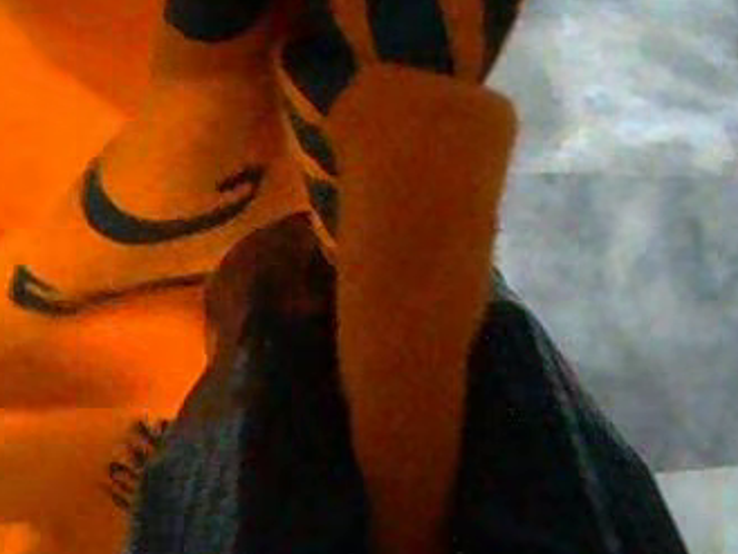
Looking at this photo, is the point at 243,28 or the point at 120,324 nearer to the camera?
the point at 243,28

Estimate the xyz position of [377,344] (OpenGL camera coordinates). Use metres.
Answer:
(0.001, -0.005, -0.063)

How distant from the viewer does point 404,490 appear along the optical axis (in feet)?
0.21

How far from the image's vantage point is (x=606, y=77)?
0.95 metres

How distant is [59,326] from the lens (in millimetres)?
106

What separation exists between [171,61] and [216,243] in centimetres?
1.9

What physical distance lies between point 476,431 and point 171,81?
0.04 metres

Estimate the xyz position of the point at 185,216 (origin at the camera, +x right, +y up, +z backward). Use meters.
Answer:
(-0.017, 0.006, -0.082)

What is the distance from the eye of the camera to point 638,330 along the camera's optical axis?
2.901 ft

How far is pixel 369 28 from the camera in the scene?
2.38 inches

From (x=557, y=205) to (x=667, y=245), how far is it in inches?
4.82

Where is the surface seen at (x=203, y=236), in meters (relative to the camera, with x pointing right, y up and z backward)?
(-0.016, 0.004, -0.084)

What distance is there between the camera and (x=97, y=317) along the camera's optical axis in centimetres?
10.3

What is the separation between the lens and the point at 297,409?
6.2 centimetres

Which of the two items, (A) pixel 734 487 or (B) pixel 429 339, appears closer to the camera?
(B) pixel 429 339

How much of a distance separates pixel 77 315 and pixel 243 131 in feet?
0.13

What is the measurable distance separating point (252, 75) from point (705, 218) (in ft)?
3.10

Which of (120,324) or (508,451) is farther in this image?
(120,324)

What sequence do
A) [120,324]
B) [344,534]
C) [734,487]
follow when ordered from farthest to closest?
[734,487] → [120,324] → [344,534]

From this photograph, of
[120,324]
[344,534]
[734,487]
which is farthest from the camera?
[734,487]

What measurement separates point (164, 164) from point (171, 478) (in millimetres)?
29

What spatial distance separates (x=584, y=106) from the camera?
93.4cm

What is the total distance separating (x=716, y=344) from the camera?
2.986ft
